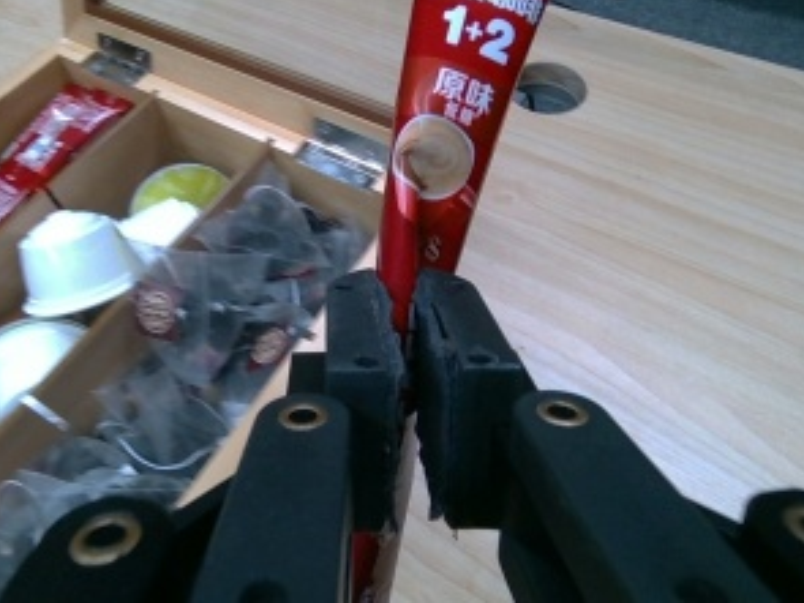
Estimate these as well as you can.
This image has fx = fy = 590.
How wide do my fingers need to spread to hold the white cup at x=83, y=268, in centimetres?
4.4 cm
How much distance separates the camera from the white cup at x=83, y=268, in centimetres?
23.7 cm
